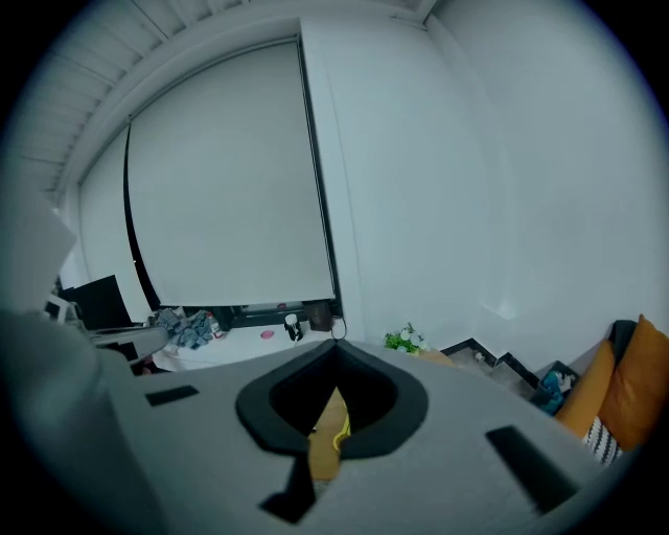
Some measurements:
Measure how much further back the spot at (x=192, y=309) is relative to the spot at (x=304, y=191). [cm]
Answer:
24.3
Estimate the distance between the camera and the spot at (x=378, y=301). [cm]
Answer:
78.3
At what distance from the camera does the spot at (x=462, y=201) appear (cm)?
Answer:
67.7
